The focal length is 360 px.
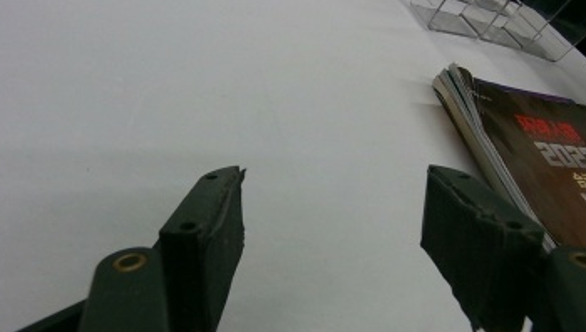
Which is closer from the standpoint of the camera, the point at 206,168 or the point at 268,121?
the point at 206,168

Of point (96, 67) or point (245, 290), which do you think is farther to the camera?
point (96, 67)

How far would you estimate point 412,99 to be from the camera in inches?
11.29

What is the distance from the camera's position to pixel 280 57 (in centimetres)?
25.6

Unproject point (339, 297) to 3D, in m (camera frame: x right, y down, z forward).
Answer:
(0.021, 0.059, 0.161)

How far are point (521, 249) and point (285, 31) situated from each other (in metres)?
0.248

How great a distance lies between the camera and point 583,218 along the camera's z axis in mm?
228

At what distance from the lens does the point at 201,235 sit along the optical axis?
0.070m

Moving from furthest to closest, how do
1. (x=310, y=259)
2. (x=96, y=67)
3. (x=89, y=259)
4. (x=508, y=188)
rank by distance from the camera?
(x=508, y=188) → (x=96, y=67) → (x=310, y=259) → (x=89, y=259)

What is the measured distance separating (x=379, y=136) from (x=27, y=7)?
0.214m

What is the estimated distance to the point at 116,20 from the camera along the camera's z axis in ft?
0.713

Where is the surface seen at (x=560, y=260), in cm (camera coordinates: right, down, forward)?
(4.7, 1.7, 6.2)

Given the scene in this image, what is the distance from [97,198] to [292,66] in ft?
0.510

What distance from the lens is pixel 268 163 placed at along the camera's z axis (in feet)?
0.635

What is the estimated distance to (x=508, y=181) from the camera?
0.218 m

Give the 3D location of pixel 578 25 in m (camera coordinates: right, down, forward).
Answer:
(0.351, -0.172, 0.430)

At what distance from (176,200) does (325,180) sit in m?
0.080

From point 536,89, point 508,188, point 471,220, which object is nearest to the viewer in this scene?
point 471,220

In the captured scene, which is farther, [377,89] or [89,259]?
[377,89]

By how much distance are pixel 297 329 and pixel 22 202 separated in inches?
4.55

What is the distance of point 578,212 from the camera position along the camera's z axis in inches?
9.12

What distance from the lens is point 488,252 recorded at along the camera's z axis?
0.072 m

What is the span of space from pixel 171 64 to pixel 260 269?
0.427ft
